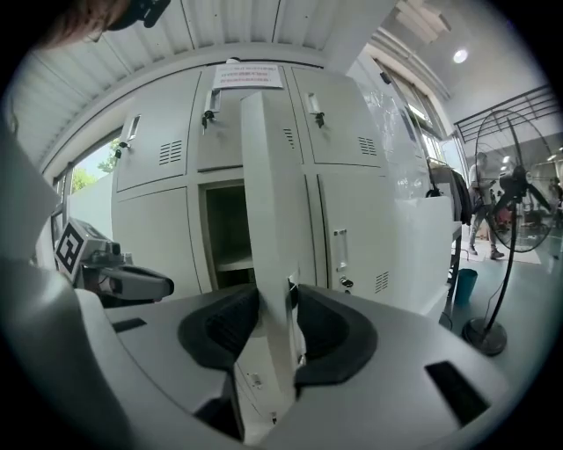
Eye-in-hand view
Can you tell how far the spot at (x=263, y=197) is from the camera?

Roughly 9.7 cm.

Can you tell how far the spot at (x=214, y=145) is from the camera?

Roughly 27.7 cm.

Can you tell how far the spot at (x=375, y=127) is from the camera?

Roughly 36.9 cm.

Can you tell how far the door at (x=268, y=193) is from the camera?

Roughly 9.6 cm.

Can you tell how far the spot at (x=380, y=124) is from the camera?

Roughly 45.0 cm.

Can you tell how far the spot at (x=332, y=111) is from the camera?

Roughly 33.7 cm.

